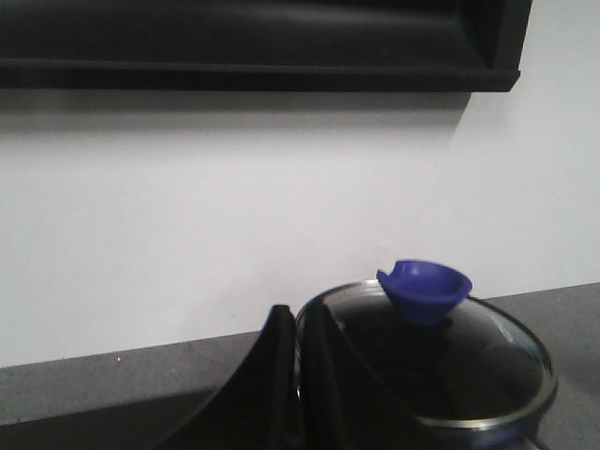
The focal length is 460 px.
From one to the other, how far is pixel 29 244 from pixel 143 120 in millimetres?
166

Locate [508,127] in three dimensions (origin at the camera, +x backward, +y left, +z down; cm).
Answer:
(-59.3, -26.5, -10.0)

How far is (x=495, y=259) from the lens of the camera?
65.3cm

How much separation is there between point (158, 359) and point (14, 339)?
0.15m

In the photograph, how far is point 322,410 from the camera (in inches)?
2.78

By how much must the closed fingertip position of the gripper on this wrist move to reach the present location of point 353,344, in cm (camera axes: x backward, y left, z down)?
(-18.9, -3.6, 5.8)

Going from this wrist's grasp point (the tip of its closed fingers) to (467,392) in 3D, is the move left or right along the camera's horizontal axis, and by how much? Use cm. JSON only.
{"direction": "right", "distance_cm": 9.4}

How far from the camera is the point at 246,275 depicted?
1.775ft

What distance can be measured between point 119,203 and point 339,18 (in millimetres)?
294

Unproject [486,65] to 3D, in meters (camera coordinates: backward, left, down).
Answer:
(-0.504, -0.201, -0.153)

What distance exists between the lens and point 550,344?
57.2 centimetres

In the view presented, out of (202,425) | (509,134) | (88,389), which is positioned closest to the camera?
(202,425)

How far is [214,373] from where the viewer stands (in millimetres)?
496

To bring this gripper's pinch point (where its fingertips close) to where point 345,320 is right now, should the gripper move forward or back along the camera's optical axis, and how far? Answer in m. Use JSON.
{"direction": "forward", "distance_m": 0.216}

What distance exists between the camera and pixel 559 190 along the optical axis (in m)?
0.65

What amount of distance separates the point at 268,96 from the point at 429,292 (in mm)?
285

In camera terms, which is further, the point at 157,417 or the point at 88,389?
the point at 88,389

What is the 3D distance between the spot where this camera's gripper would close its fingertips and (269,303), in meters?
0.46

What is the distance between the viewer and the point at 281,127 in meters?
0.51

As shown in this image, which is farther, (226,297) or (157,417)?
(226,297)

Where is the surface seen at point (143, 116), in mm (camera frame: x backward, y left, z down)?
(-465, 157, -90)

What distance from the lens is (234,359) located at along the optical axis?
1.702ft

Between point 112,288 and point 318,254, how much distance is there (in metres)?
0.23

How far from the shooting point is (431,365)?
284 millimetres

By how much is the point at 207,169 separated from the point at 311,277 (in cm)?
18.5

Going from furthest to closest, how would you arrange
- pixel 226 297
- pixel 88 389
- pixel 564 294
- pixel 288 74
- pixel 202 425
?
1. pixel 564 294
2. pixel 226 297
3. pixel 88 389
4. pixel 288 74
5. pixel 202 425

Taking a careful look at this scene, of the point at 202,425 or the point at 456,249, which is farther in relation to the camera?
the point at 456,249
